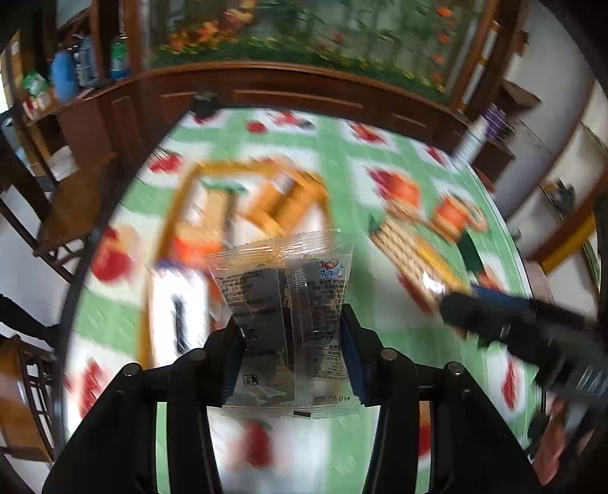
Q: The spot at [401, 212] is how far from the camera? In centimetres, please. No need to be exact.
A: About 33 centimetres
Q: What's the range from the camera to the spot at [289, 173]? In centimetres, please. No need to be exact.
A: About 29 centimetres
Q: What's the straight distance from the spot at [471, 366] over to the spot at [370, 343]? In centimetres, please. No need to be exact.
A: About 28 centimetres
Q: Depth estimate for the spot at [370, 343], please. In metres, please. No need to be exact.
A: About 0.08 metres
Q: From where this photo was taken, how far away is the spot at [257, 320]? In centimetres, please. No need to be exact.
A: About 10 centimetres
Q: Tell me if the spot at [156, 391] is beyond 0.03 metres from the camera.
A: Yes
